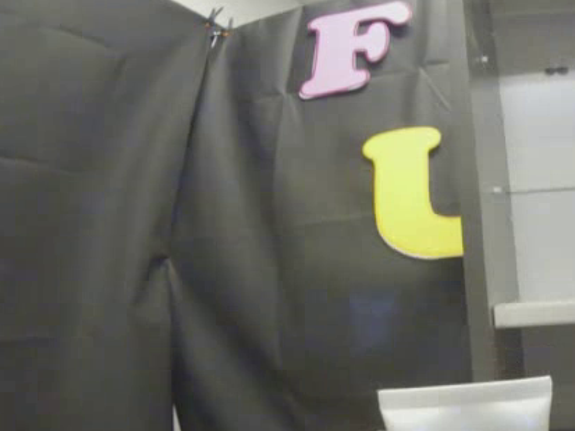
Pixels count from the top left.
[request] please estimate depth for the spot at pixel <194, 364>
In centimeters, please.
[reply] 106.1
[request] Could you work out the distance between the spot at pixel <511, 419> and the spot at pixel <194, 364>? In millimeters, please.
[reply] 1068
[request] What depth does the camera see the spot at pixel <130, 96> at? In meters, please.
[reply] 1.126
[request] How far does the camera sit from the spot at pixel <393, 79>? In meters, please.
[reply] 1.033
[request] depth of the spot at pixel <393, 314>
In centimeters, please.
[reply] 84.3
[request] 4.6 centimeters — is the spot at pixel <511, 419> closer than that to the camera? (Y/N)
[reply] N
